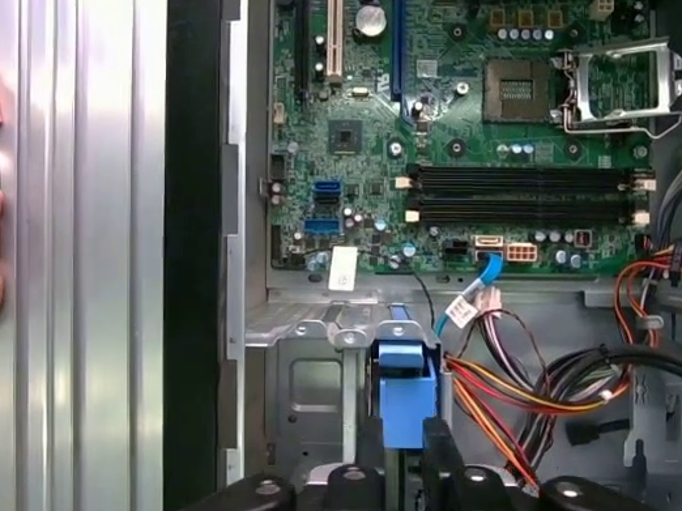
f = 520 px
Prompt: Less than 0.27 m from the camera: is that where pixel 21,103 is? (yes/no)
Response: No.

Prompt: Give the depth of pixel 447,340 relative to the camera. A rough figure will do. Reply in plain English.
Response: 0.34 m.

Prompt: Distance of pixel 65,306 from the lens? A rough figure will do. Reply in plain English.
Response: Roughly 0.37 m.

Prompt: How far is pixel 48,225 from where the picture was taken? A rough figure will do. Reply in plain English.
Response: That's 0.37 m.

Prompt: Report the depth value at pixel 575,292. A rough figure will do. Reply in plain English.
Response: The camera is 0.33 m from pixel 575,292.

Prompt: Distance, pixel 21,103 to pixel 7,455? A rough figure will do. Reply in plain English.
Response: About 0.24 m apart.

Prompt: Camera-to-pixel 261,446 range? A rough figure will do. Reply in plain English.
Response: About 0.33 m.

